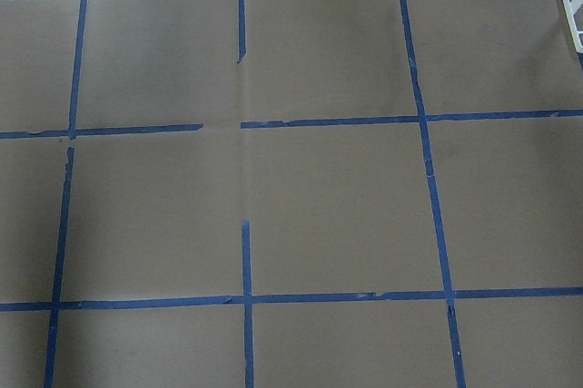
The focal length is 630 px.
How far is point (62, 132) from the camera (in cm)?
89.7
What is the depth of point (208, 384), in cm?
74.6
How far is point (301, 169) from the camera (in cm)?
85.3
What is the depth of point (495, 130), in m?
0.862
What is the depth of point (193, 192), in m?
0.845
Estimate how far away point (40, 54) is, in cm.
95.1
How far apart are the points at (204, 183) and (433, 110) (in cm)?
33.1
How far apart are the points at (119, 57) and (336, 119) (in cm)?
33.1
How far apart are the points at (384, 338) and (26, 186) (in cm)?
50.6
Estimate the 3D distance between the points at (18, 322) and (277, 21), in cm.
54.9
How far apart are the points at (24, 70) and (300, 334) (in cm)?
54.5
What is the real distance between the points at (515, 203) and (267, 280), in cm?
33.5
